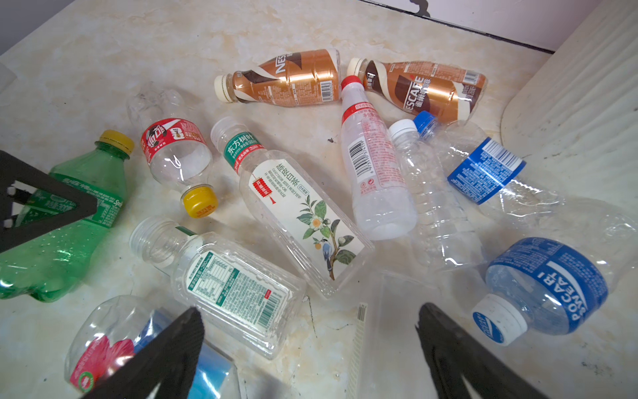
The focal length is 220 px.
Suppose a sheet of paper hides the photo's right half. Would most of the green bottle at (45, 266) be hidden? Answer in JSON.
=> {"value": "no"}
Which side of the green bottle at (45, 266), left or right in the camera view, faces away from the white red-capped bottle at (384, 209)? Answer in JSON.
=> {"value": "left"}
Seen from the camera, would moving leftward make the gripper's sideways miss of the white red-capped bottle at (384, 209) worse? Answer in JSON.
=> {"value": "yes"}
